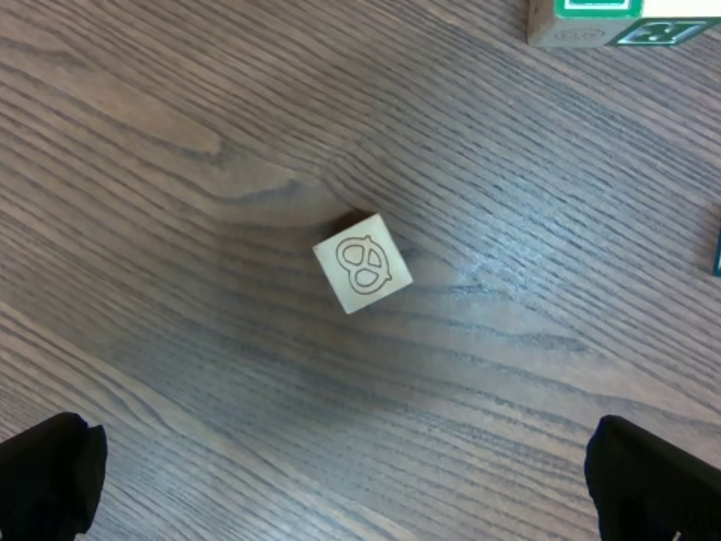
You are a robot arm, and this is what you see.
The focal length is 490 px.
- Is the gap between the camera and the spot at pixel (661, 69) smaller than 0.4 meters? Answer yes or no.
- yes
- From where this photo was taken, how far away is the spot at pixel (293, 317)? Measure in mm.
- 225 millimeters
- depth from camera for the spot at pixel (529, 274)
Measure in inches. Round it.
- 9 inches
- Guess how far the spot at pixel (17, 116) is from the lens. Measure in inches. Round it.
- 9 inches
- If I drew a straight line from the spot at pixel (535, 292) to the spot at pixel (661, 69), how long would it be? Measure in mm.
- 106 millimeters
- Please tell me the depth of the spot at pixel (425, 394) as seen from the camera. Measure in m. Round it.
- 0.23 meters
